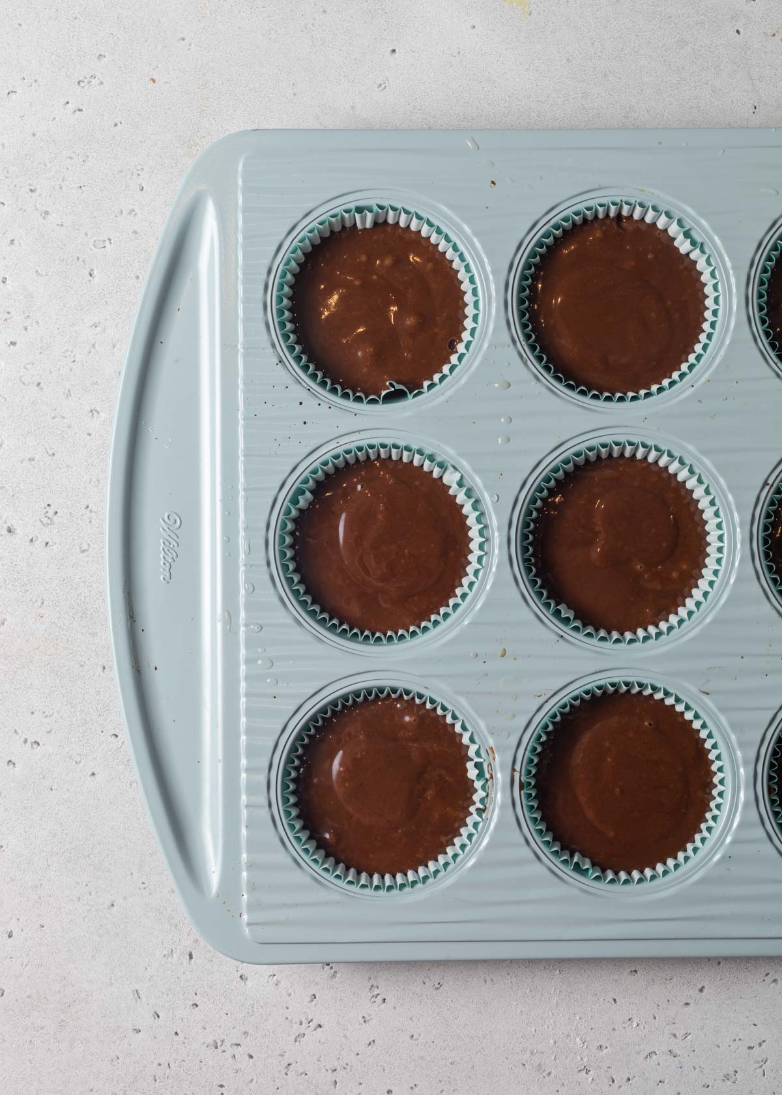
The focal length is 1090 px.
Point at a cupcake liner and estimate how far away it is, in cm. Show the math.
Pixel: (682, 246)
Edges: (518, 320), (713, 261)
Size in the image = sqrt((713 - 518)^2 + (320 - 261)^2) = 204 px
True size: about 6.6 cm
Distance from the camera = focal length * true size / size in the image = 1090 * 6.6 / 204 = 35.3 cm
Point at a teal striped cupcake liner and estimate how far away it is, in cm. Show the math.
Pixel: (363, 455)
Edges: (281, 568), (483, 508)
Size in the image = sqrt((483 - 281)^2 + (568 - 508)^2) = 211 px
True size: about 6.8 cm
Distance from the camera = focal length * true size / size in the image = 1090 * 6.8 / 211 = 35.1 cm
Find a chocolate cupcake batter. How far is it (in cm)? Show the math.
Pixel: (623, 782)
Edges: (564, 716), (685, 845)
Size in the image = sqrt((685 - 564)^2 + (845 - 716)^2) = 177 px
True size: about 5.7 cm
Distance from the camera = focal length * true size / size in the image = 1090 * 5.7 / 177 = 35.1 cm
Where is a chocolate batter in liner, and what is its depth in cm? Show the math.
Pixel: (400, 783)
Edges: (284, 816), (487, 776)
Size in the image = sqrt((487 - 284)^2 + (816 - 776)^2) = 207 px
True size: about 6.7 cm
Distance from the camera = focal length * true size / size in the image = 1090 * 6.7 / 207 = 35.3 cm
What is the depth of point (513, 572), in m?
0.348
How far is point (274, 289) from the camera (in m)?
0.352
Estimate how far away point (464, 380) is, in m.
0.350
